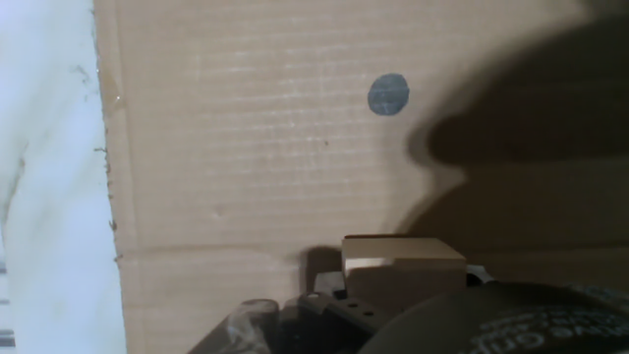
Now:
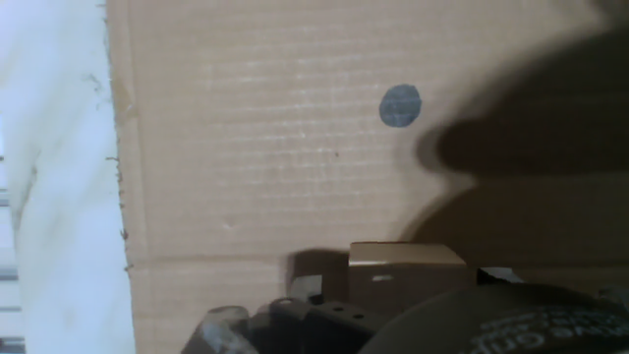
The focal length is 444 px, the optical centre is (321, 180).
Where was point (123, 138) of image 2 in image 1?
[111, 129]
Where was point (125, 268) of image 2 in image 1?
[114, 259]
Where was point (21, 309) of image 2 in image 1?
[9, 302]
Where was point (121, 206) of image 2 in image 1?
[109, 196]
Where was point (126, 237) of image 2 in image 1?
[115, 228]
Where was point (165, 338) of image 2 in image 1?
[156, 329]
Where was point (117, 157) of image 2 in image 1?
[105, 148]
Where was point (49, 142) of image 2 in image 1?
[37, 133]
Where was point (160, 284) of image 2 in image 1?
[150, 275]
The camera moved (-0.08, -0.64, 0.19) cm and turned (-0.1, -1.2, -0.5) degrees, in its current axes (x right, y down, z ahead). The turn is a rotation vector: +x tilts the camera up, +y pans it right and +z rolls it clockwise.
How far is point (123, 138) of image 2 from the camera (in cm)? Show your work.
Same point in image 1: (111, 129)
Lens distortion: small
With the camera's turn undone = (111, 129) rotated by (0.1, 1.2, 0.5) degrees = (123, 127)
Disparity in y = 127 − 138 = -11 px
Pixels from centre = 127 − 180 = -53 px
Depth = (focal length × move down − pixels from centre × move ahead) / disparity = (444 × (-0.64) − (-53) × 0.19) / (-11) = (-284.16 − (-10.07)) / (-11) = -274.09 / (-11) = 24.9 cm
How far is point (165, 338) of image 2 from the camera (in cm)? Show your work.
Same point in image 1: (156, 329)
Lens distortion: small
With the camera's turn undone = (156, 329) rotated by (0.1, 1.2, 0.5) degrees = (165, 326)
Disparity in y = 326 − 338 = -12 px
Pixels from centre = 326 − 180 = 146 px
Depth = (focal length × move down − pixels from centre × move ahead) / disparity = (444 × (-0.64) − 146 × 0.19) / (-12) = (-284.16 − 27.74) / (-12) = -311.9 / (-12) = 26.0 cm
